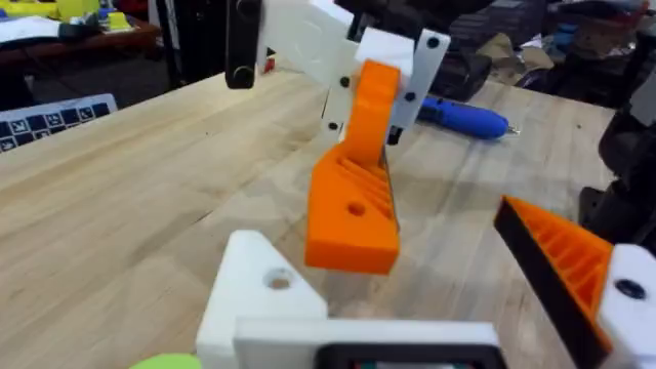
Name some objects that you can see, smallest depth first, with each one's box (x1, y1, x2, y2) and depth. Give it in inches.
- blue screwdriver: [418, 97, 519, 139], 24.4 in
- white paper: [0, 16, 60, 44], 47.7 in
- checkered calibration board: [0, 94, 118, 153], 51.0 in
- yellow plastic object: [108, 12, 131, 31], 55.9 in

